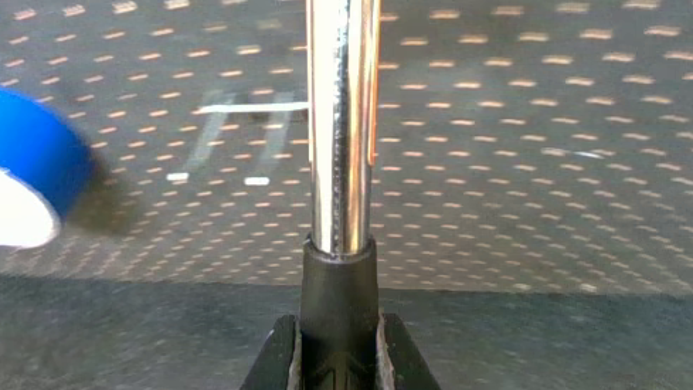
> Work out how far pixel (173, 71) is from the camera's viewpoint. Give it in cm. Leave out the unit.
23.7
> At what distance from the camera does pixel (108, 98) appear in cm? Leave out the unit.
25.5
> what is distance of pixel (183, 148) to the camera
Give it in cm. Leave out the unit.
28.5
